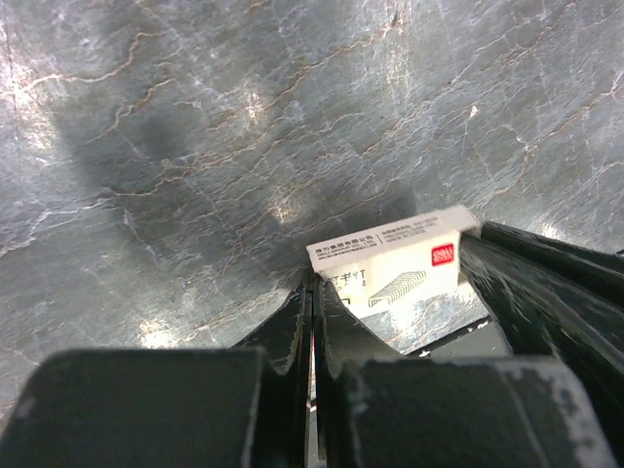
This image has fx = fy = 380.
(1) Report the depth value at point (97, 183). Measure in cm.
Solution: 10.4
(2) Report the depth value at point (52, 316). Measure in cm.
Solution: 11.5
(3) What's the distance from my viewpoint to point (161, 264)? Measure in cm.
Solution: 12.3
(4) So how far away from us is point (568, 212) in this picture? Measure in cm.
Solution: 20.8
